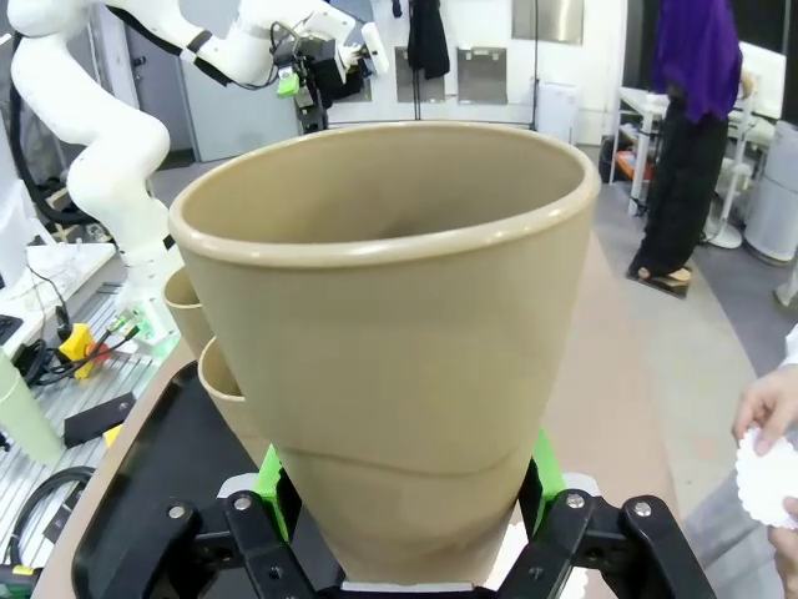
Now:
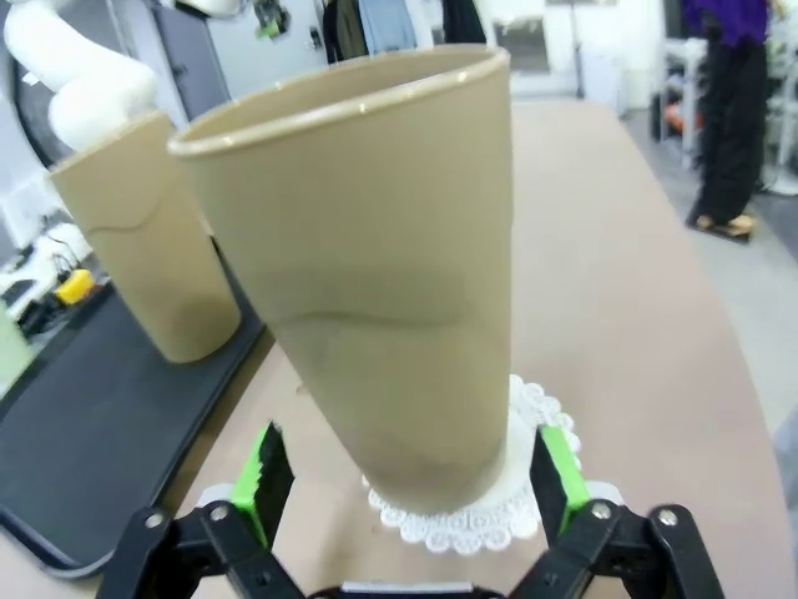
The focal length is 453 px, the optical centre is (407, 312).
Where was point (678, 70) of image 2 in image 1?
[634, 119]
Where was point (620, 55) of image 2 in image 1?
[577, 94]
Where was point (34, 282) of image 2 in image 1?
[18, 321]
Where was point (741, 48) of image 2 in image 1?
[702, 124]
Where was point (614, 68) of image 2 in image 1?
[570, 105]
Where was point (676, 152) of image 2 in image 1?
[623, 196]
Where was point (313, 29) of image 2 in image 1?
hidden
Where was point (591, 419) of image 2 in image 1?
hidden
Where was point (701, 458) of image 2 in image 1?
hidden
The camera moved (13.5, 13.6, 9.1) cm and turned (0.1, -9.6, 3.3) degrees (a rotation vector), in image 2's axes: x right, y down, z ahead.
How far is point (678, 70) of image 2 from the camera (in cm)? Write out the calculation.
In image 1: (634, 119)
Lens distortion: too large to triangulate
Estimated depth: about 226.1 cm
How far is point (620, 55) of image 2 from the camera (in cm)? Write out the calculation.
In image 1: (577, 94)
Lens distortion: too large to triangulate
Estimated depth: about 285.6 cm
